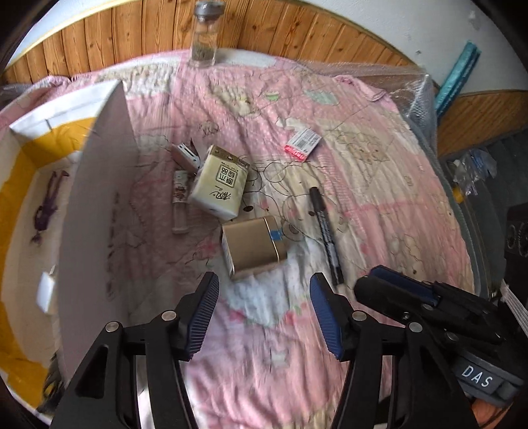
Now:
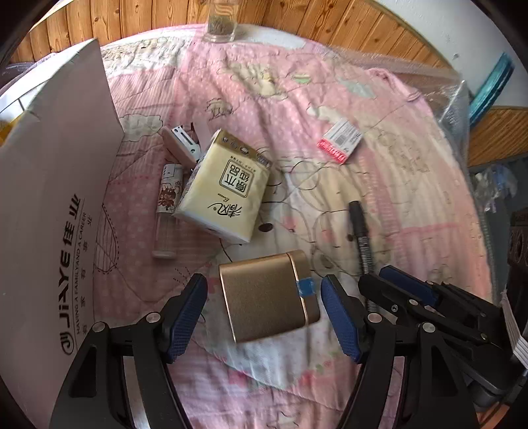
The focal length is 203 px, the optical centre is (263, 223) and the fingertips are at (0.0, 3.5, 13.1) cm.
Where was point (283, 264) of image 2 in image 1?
[260, 222]
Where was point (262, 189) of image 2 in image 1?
[243, 183]
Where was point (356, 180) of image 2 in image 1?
[315, 172]
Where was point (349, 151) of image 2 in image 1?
[308, 152]
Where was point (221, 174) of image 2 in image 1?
[216, 173]
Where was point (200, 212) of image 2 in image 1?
[205, 197]
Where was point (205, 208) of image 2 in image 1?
[208, 195]
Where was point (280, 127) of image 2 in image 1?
[254, 139]
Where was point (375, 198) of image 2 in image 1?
[332, 184]
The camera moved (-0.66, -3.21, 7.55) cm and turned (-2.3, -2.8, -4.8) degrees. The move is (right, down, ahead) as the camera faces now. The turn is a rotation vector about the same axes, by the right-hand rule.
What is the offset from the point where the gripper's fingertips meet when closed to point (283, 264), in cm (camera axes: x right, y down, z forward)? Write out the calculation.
Match in image 1: (260, 222)
Lens distortion: small
Without the rotation = (260, 222) rotated by (2.3, 2.8, 4.8) degrees = (270, 214)
Parallax in y = 214 - 264 = -50 px
Pixels from centre = 214 - 223 = -9 px
Depth = (focal length · move down - pixels from centre · move ahead) / parallax = (203 · (-3.21) - (-9) · 7.55) / (-50) = (-651.63 - (-67.95)) / (-50) = -583.68 / (-50) = 11.7 cm
Right of the camera = (x - centre x) · depth / focal length = (283 - 263) · 11.7 / 203 = 1.2 cm
Down from the camera = (y - centre y) · depth / focal length = (264 - 223) · 11.7 / 203 = 2.4 cm
Offset = (right, down, depth) - fingertips = (1.2, 2.4, 11.7) - (0.0, 3.5, 13.1) = (1.2, -1.1, -1.4) cm
Between the fingers? maybe
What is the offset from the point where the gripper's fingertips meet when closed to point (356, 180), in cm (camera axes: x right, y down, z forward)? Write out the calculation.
Match in image 1: (315, 172)
Lens distortion: too large to triangulate
Estimated depth ≈ 21.3 cm
Right of the camera ≈ 10.7 cm
Down from the camera ≈ -5.0 cm
Offset = (right, down, depth) - fingertips = (10.7, -5.0, 21.3) - (0.0, 3.5, 13.1) = (10.7, -8.5, 8.2) cm
Between the fingers? no
